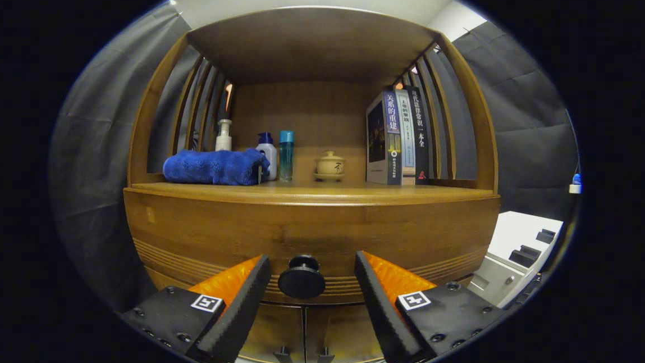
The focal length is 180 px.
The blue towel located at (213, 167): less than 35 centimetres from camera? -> Yes.
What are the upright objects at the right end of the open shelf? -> Books
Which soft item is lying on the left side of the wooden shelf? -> Towel
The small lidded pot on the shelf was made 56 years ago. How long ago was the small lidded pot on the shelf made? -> 56 years ago
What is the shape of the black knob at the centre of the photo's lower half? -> The black knob is round.
